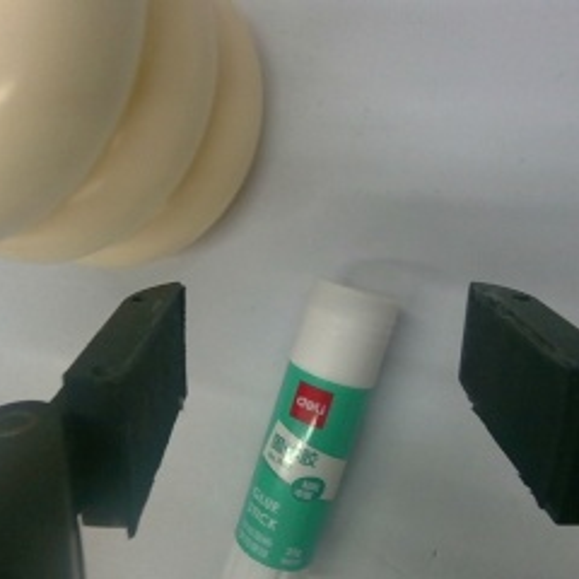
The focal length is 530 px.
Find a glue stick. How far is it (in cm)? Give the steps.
Location: (348, 319)
Opposite edges: (269, 426), (347, 452)
Apparent size = √((347 - 269)² + (452 - 426)²) = 82 px
Real size ≈ 2.3 cm
Distance = focal length × real size / apparent size = 530 × 2.3 / 82 = 14.9 cm
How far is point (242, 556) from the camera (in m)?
0.151
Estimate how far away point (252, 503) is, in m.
0.152
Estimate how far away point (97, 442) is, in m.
0.069
